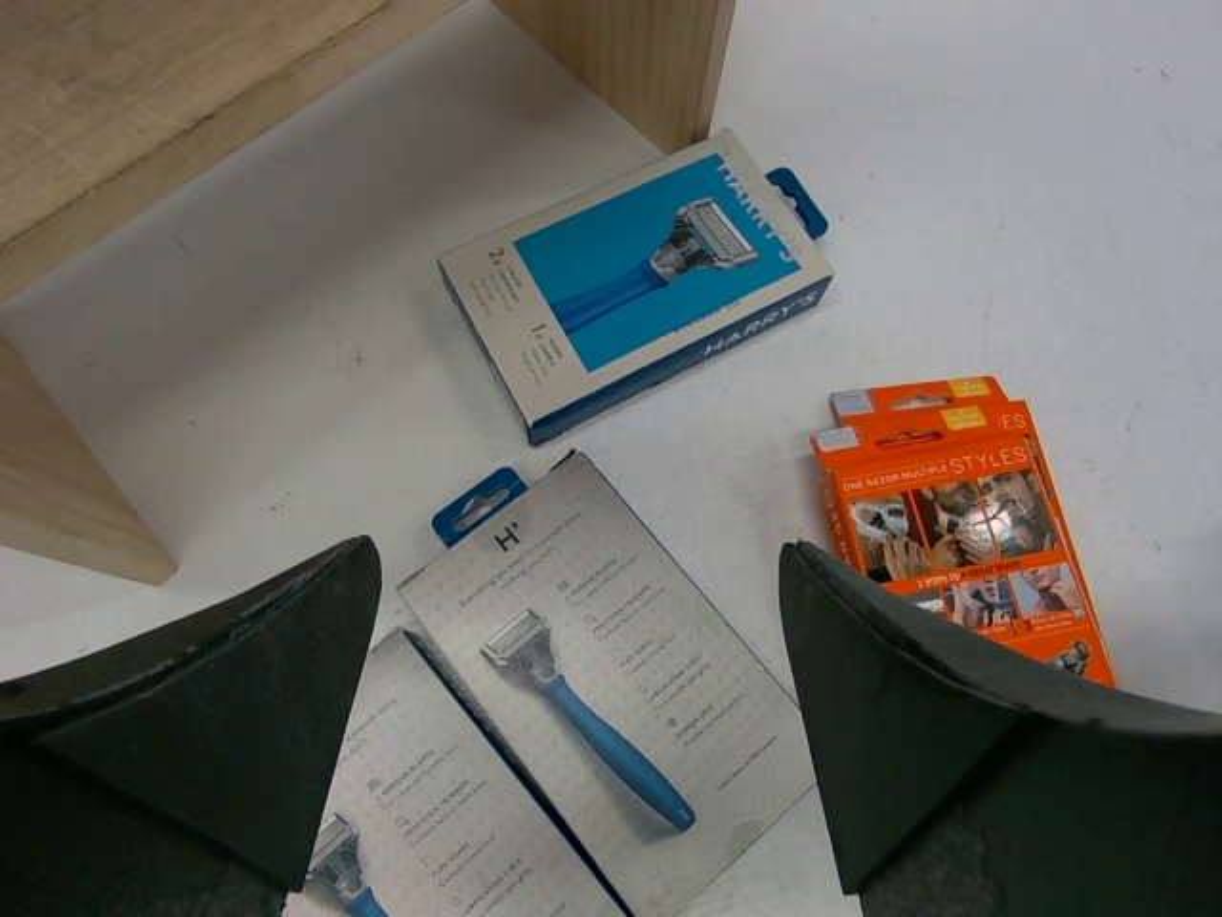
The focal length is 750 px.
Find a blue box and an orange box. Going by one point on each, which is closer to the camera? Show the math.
Blue box: at (646, 276), depth ≈ 40.8 cm
Orange box: at (940, 495), depth ≈ 35.4 cm
Comparison: 35.4 < 40.8
Closer: orange box
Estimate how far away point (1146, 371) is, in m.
0.432
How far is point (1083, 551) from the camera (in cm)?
39.8
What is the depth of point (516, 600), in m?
0.350
